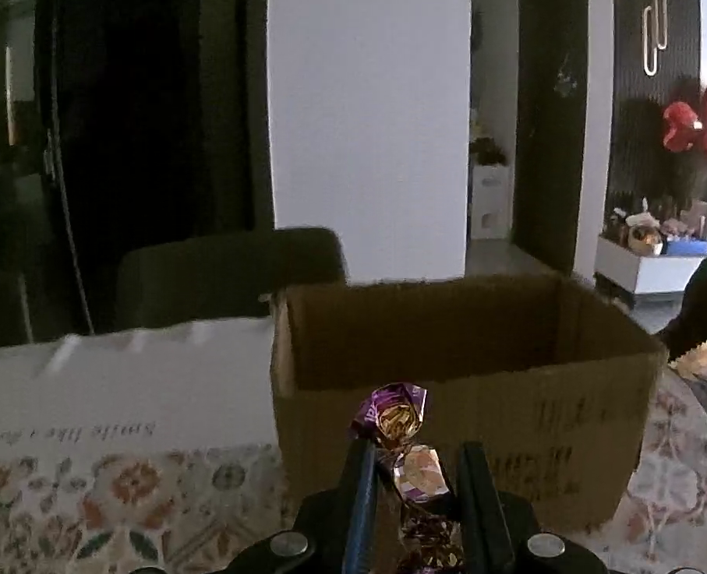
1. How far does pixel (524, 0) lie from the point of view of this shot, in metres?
~2.92 m
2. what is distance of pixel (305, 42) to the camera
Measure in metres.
~1.24 m
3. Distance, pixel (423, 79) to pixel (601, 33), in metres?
~1.59 m
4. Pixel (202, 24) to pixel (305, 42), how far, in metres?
~0.40 m
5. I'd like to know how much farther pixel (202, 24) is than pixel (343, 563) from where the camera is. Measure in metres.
~1.27 m
